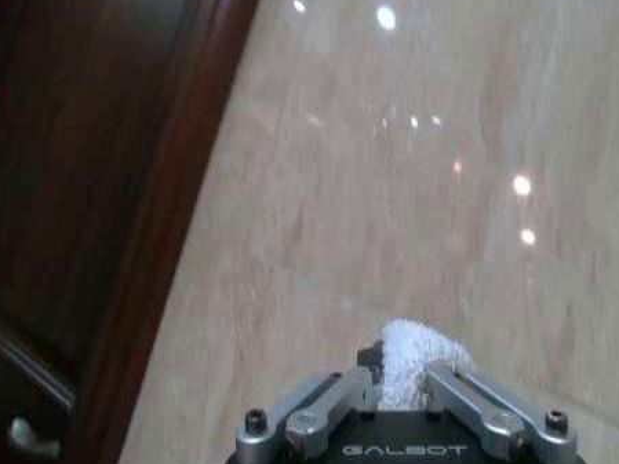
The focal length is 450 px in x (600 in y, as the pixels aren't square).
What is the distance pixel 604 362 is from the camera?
0.804ft

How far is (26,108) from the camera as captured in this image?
753mm

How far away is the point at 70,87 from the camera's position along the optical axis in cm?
70.8

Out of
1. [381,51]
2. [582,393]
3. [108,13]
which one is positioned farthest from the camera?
[108,13]

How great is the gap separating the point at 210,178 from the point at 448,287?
0.773ft

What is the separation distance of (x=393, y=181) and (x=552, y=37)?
0.446ft

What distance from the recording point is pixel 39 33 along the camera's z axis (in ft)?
2.540

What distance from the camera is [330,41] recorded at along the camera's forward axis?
38.9 centimetres

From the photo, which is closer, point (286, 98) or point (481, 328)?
point (481, 328)

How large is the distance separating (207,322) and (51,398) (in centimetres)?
31.9

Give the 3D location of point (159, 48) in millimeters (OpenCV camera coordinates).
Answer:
(-200, -187, 630)

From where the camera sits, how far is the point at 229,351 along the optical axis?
0.381m

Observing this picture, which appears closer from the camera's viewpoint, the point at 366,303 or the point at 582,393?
the point at 582,393

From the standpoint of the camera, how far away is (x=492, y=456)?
0.407ft

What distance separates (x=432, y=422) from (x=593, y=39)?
251 millimetres

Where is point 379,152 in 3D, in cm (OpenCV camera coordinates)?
(5.6, -4.7, 34.6)

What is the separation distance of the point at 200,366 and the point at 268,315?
71 millimetres

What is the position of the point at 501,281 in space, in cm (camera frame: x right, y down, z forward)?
(12.7, 2.5, 28.3)

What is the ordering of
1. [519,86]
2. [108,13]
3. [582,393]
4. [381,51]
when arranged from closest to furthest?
[582,393]
[519,86]
[381,51]
[108,13]

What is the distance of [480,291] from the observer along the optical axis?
289 mm

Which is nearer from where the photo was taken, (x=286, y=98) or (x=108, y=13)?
(x=286, y=98)

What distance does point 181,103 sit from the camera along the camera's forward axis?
0.441 metres

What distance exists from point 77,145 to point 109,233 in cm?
13.3
